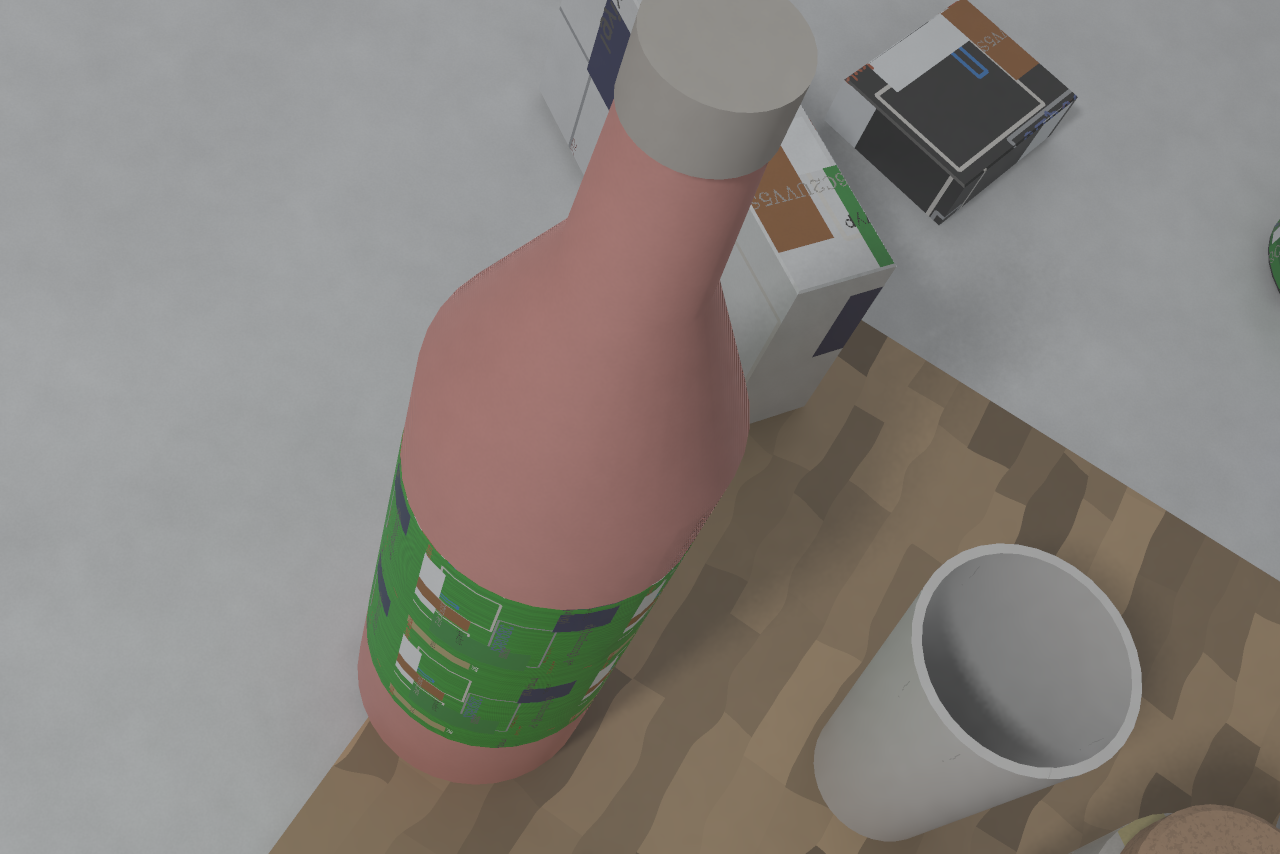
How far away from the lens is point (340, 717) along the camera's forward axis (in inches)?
19.12

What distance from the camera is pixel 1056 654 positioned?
0.457 meters

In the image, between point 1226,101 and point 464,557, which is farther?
point 1226,101

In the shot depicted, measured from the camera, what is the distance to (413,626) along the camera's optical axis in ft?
1.306

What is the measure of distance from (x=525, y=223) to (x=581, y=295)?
0.311 metres

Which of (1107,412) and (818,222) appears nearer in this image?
(818,222)

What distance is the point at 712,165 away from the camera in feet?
0.815

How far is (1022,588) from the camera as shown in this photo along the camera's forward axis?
450 millimetres

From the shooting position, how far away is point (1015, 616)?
1.512 ft

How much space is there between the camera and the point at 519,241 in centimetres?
58.8

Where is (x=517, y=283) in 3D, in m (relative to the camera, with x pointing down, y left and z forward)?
(-0.029, 0.024, 0.306)

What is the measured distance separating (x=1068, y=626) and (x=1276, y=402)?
0.244 meters

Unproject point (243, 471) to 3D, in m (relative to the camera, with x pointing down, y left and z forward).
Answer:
(0.015, 0.134, 0.518)

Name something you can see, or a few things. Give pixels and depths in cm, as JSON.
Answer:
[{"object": "bottle", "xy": [579, 409], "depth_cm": 30.3}]

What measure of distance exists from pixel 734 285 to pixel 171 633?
0.216 m

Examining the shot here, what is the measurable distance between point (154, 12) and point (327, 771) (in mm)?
311

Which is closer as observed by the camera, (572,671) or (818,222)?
(572,671)

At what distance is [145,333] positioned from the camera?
53.4 centimetres
